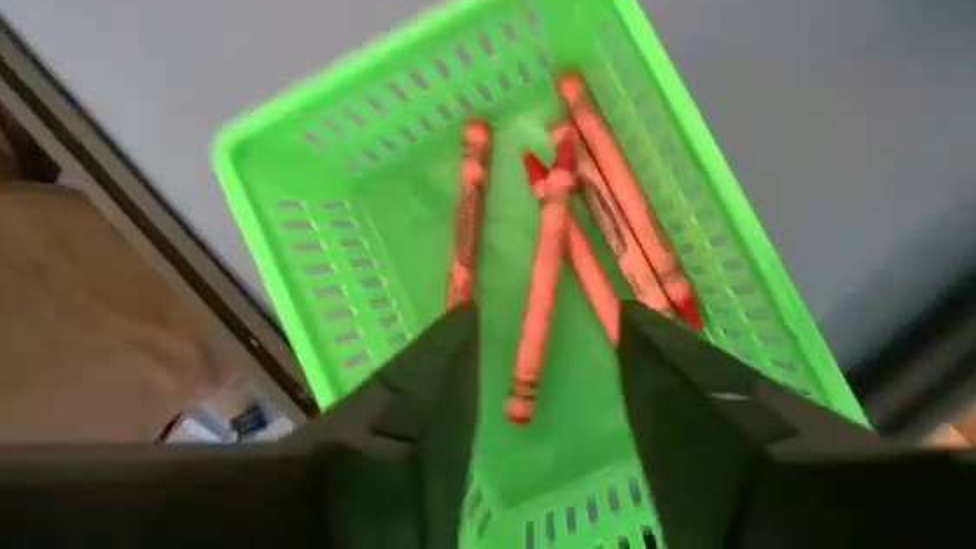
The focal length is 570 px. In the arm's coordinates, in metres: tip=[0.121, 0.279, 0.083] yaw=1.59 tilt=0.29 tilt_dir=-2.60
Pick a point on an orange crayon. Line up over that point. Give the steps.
Orange crayon: at (534, 313)
Where the gripper would land: (571, 262)
Offset right in the image ≈ -0.011 m
Offset up in the image ≈ -0.016 m
Image right, in the arm's axes = (cos(yaw), sin(yaw)) = (cos(1.59), sin(1.59)) = (-0.019, 1.000)
Image up, in the arm's axes = (-sin(yaw), cos(yaw)) = (-1.000, -0.019)
Move = offset right × image right + offset up × image up = -0.011 × (-0.019, 1.000) + (-0.016) × (-1.000, -0.019) = (0.016, -0.011) m
Target = tip + move = (0.121, 0.279) + (0.016, -0.011) = (0.137, 0.268) m
Length of the move = √(0.016² + (-0.011)²) = 0.019 m
Lined up already (within 0.02 m)? 0.019 < 0.02, so yes
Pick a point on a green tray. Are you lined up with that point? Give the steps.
Green tray: at (301, 147)
Where the gripper would land: (571, 262)
Offset right in the image ≈ -0.077 m
Offset up in the image ≈ 0.036 m
Image right, in the arm's axes = (cos(yaw), sin(yaw)) = (cos(1.59), sin(1.59)) = (-0.019, 1.000)
Image up, in the arm's axes = (-sin(yaw), cos(yaw)) = (-1.000, -0.019)
Move = offset right × image right + offset up × image up = -0.077 × (-0.019, 1.000) + 0.036 × (-1.000, -0.019) = (-0.035, -0.078) m
Target = tip + move = (0.121, 0.279) + (-0.035, -0.078) = (0.086, 0.201) m
Length of the move = √((-0.035)² + (-0.078)²) = 0.085 m
Lined up (within 0.02 m)? 0.085 ≥ 0.02, so no
